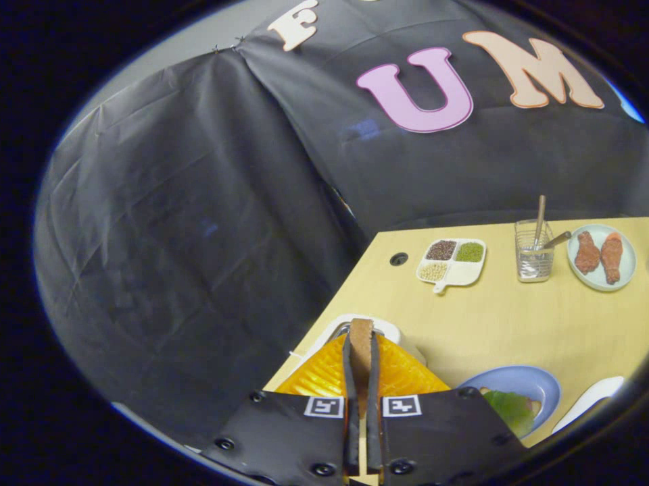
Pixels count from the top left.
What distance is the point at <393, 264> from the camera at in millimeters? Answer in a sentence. That's 578 mm.
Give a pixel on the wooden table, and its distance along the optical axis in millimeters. <500, 317>, 280 mm
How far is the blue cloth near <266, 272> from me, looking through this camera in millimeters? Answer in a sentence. I can't find the blue cloth in this picture.
